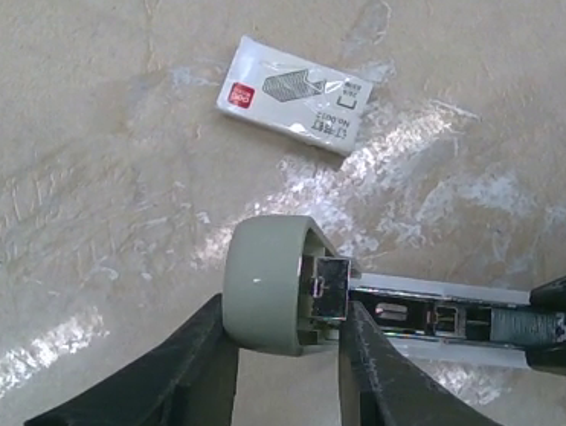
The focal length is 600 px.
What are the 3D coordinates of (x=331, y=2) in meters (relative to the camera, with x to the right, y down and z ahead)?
(0.021, -0.089, 0.251)

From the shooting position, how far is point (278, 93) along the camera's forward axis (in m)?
0.225

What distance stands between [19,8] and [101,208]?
8.7 centimetres

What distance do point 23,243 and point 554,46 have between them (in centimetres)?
23.4

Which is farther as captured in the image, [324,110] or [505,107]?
[505,107]

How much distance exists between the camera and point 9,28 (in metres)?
0.238

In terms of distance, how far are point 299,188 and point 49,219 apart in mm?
95

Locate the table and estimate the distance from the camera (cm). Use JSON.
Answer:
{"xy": [6, 74], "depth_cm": 23.5}

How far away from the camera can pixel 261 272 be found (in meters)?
0.133

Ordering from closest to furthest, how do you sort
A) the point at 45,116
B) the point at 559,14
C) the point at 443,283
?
the point at 443,283, the point at 45,116, the point at 559,14

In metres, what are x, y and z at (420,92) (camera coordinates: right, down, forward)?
(0.058, -0.051, 0.247)

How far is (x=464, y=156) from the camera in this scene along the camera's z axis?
0.243 metres

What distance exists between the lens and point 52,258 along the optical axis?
0.734ft

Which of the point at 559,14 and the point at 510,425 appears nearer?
the point at 510,425

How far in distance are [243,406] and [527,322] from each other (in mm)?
107

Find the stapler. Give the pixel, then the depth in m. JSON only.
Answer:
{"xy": [269, 284], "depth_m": 0.132}

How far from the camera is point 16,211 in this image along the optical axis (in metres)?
0.226

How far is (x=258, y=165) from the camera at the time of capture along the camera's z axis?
0.774ft

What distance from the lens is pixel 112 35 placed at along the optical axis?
24.1cm
